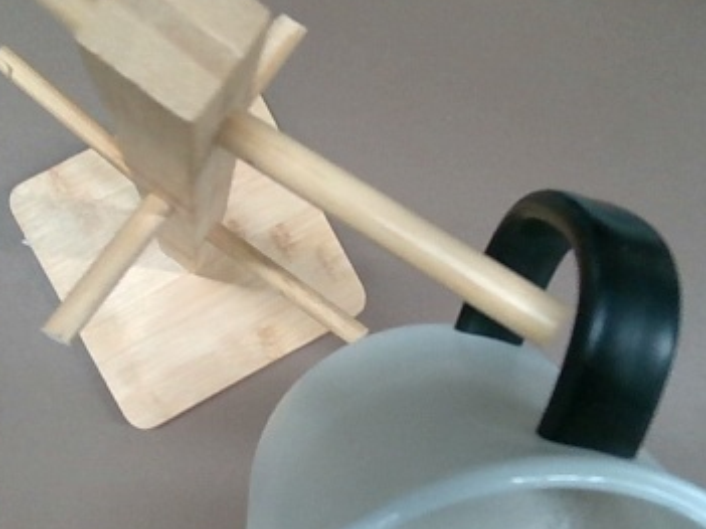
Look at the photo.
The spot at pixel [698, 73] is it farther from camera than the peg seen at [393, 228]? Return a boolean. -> True
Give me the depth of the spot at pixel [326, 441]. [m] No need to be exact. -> About 0.14 metres from the camera.
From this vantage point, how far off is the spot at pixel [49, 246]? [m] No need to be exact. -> Maybe 0.44 metres.
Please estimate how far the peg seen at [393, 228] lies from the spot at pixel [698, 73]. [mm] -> Roughly 462 millimetres in a straight line.
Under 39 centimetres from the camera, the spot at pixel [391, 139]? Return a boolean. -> False
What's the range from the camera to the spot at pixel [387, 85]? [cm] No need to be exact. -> Looks like 50 centimetres.
